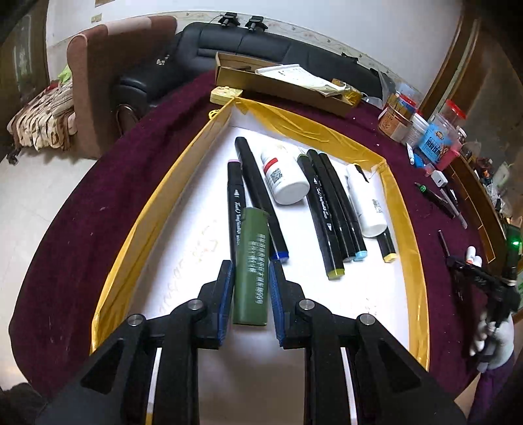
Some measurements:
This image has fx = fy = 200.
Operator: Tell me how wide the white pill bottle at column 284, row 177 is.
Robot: 3.2cm
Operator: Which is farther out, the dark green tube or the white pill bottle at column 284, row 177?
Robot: The white pill bottle, it's more distant.
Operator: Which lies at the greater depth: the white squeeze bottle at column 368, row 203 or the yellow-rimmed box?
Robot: Probably the white squeeze bottle.
